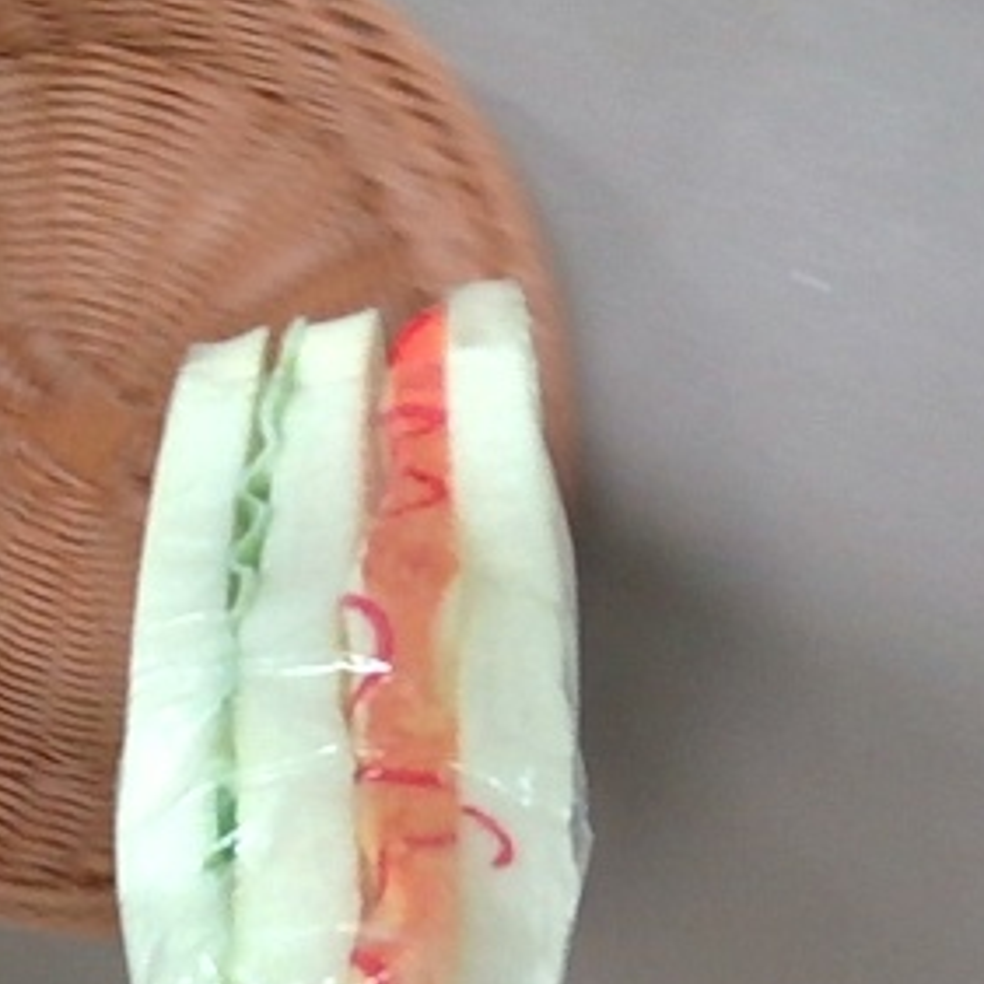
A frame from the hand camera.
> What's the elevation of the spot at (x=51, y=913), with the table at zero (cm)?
5.5 cm
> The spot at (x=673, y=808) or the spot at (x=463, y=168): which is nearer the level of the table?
the spot at (x=673, y=808)
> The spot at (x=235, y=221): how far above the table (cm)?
1.6 cm
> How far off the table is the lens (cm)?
40.2 cm
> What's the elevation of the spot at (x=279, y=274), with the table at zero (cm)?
1.7 cm
